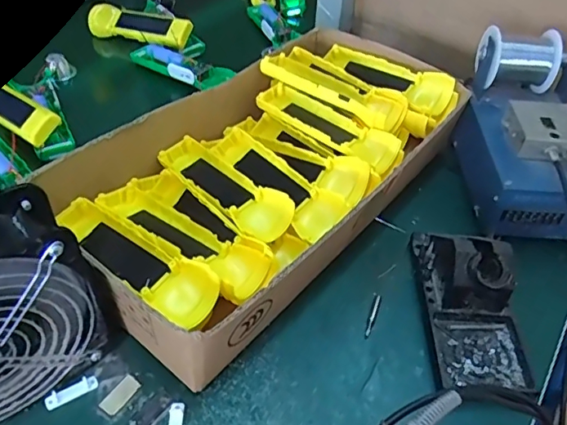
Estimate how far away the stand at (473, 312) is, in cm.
42.5
